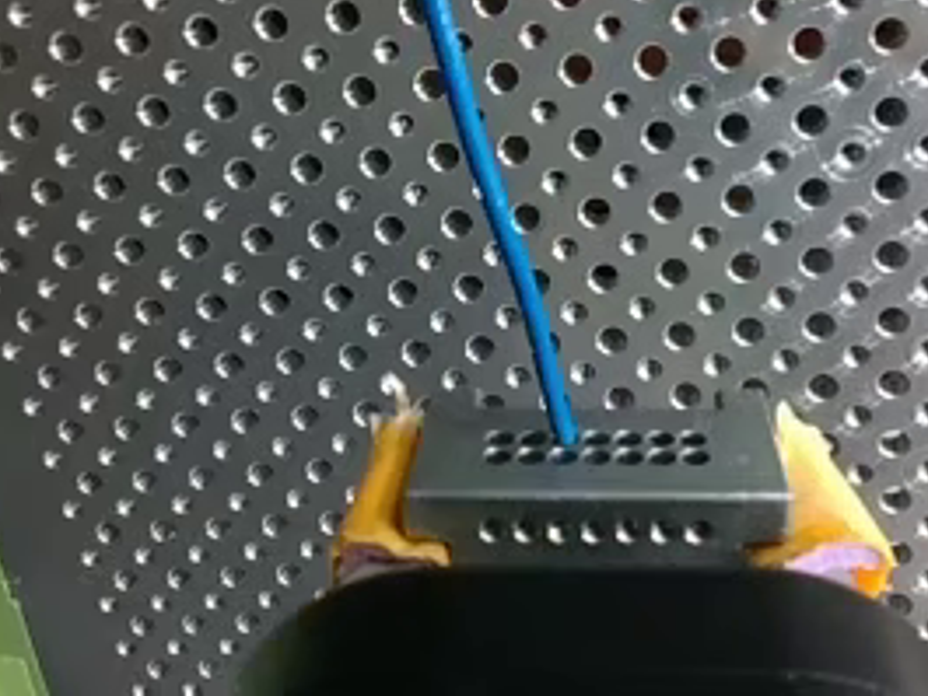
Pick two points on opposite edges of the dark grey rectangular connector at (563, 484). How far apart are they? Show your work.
Physical size: about 4.0 cm
Opposite edges: (407, 488), (781, 479)
Apparent size = sqrt((781 - 407)^2 + (488 - 479)^2) = 374 px
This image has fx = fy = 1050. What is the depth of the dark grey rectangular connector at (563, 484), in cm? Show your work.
Depth = focal length * physical size / apparent size = 1050 * 4.0 / 374 = 11.2 cm
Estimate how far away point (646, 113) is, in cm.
28.2
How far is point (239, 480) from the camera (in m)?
0.346
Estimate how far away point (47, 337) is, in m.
0.332
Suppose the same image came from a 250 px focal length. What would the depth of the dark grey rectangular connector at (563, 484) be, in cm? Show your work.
Depth = focal length * physical size / apparent size = 250 * 4.0 / 374 = 2.7 cm
